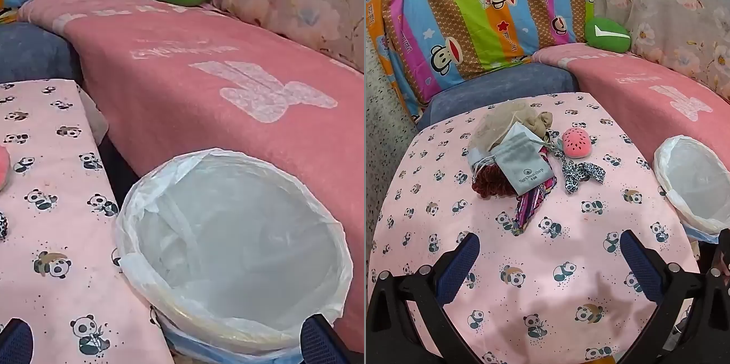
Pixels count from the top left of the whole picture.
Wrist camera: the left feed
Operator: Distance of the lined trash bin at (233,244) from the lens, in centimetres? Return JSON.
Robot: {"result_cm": 49.1}
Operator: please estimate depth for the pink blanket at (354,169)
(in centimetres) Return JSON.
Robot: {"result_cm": 43.9}
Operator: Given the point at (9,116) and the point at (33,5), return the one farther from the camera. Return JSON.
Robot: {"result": "point at (33,5)"}
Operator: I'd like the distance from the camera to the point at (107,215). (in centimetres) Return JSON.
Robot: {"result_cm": 33.8}
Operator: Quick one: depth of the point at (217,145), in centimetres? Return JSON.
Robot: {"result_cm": 49.5}
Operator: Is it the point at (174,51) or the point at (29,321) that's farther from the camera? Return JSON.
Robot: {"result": "point at (174,51)"}
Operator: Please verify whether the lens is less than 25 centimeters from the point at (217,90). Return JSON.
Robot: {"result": false}
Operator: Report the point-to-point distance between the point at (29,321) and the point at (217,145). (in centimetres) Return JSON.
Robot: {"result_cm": 35.8}
